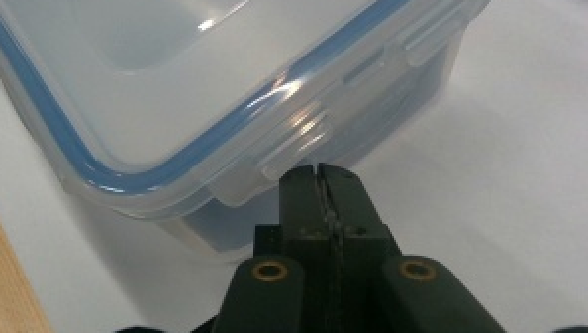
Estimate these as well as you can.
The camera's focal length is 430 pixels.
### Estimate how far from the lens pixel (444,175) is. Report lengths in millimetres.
148 millimetres

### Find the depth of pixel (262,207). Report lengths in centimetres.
14.9 centimetres

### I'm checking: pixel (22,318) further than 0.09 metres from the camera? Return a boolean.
true

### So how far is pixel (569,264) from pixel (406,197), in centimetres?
5.0 centimetres

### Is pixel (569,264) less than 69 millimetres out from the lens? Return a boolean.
false

